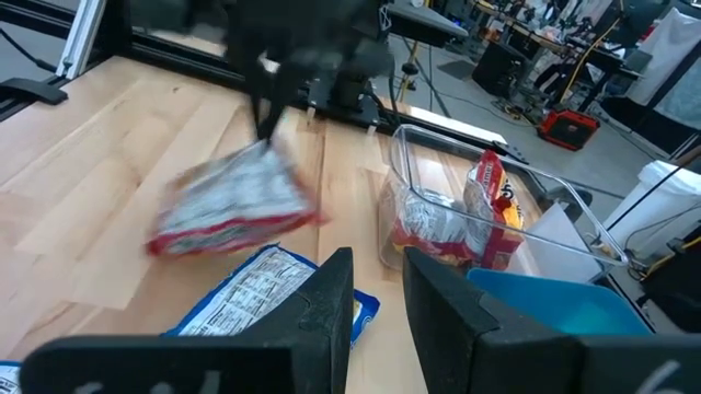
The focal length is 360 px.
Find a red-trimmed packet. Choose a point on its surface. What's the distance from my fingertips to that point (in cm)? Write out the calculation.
Where the fingertips would meet: at (383, 259), depth ≈ 10.9 cm
Red-trimmed packet: at (239, 200), depth ≈ 26.6 cm
Forward = object depth − fingertip depth = 26.6 − 10.9 = 15.7 cm
Right of the fingertips ≈ -9.2 cm
Down from the fingertips ≈ -1.7 cm
Total distance = √(forward² + right² + down²) = √(15.7² + (-9.2)² + (-1.7)²) = 18.3 cm
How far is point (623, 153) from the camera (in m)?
4.40
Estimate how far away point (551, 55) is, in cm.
423.5
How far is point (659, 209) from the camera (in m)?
2.18
